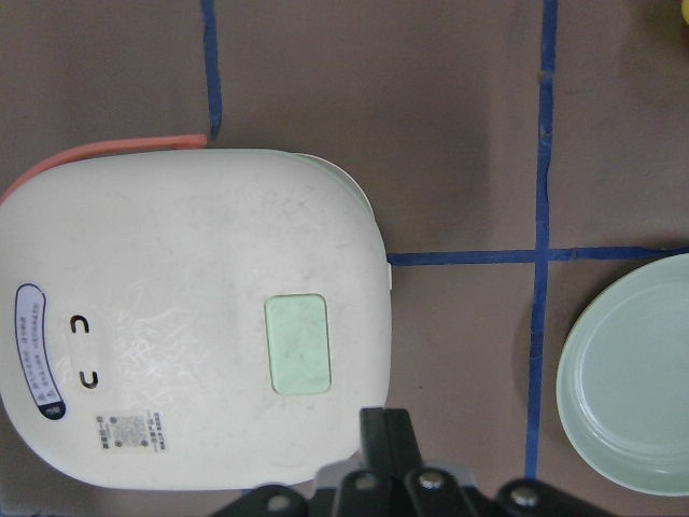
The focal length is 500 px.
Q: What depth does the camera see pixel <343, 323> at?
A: Approximately 210 millimetres.
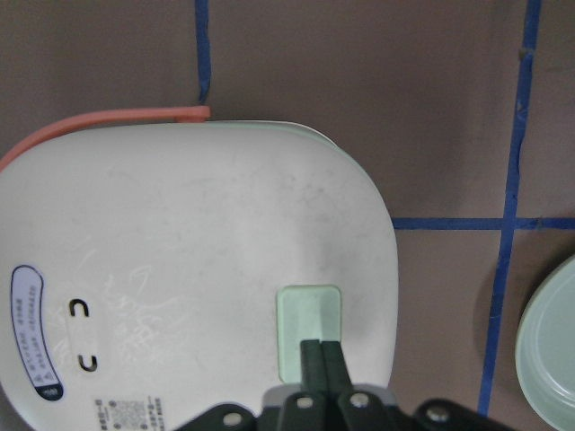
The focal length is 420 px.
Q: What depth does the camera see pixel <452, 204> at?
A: Approximately 338 millimetres.
